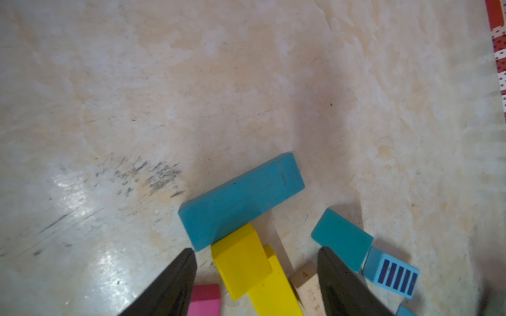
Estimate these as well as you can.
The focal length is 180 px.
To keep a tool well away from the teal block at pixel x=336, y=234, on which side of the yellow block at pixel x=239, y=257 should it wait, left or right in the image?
Left.

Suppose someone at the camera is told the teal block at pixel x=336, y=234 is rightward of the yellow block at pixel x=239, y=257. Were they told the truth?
Yes.

